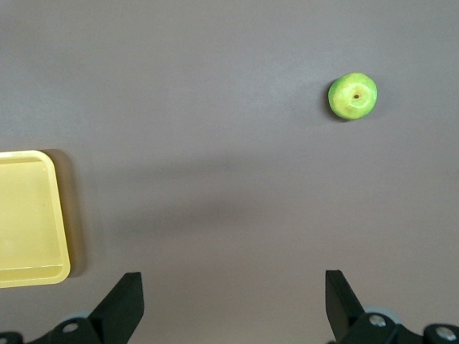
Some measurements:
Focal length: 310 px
Please work out how wide the green apple is. No need to be exact. Answer in a sentence.
=> To grasp the green apple, the gripper must open about 3 inches.
